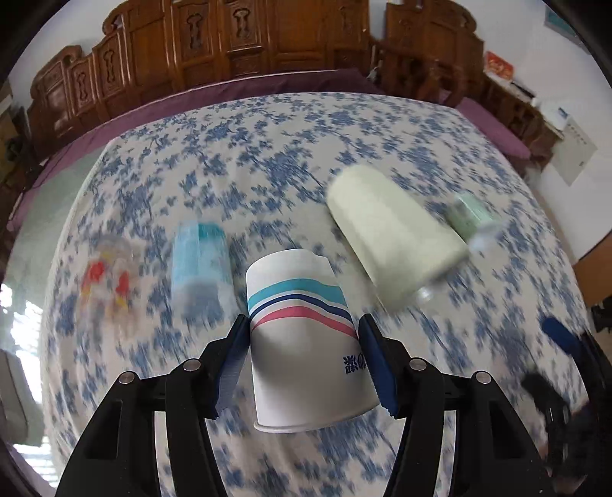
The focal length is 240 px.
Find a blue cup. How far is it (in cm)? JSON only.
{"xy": [201, 263], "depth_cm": 17.9}
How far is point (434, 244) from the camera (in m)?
0.150
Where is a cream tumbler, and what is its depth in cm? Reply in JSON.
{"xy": [394, 237], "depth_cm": 16.8}
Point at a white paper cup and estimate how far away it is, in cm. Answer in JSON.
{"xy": [306, 344], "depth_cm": 9.4}
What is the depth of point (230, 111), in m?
0.406
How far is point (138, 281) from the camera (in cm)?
22.3
